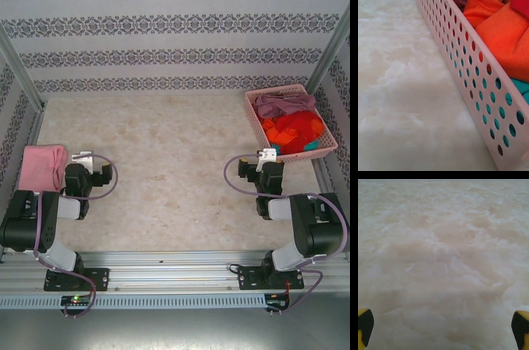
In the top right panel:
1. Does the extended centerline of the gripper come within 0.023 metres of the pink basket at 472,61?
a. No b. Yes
a
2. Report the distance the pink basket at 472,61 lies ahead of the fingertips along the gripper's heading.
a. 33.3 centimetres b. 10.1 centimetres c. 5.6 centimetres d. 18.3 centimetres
b
